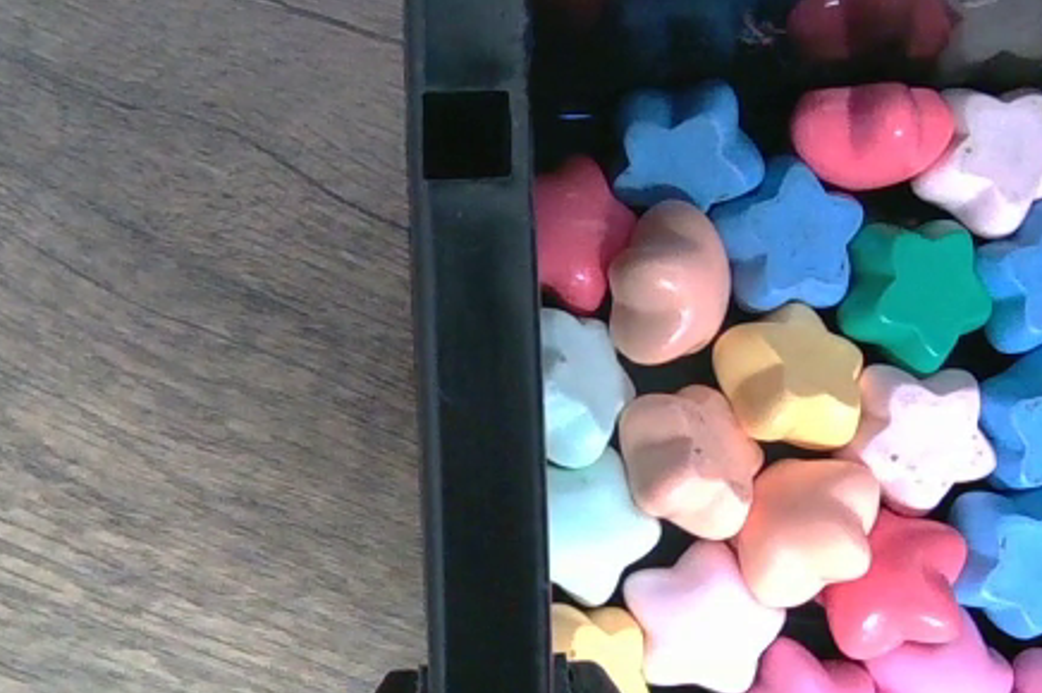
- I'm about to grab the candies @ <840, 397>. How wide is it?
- ~0.020 m
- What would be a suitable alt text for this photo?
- Colorful, glossy star-shaped pieces fill a black container on a wood-grained surface.
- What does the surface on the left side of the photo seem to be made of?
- It seems to be made of wood, or something with a wood-grain finish.
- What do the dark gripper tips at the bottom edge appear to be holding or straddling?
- The container's black rim
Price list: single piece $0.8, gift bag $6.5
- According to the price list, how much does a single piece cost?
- A single piece costs $0.8.
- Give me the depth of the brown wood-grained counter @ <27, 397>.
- ~0.147 m
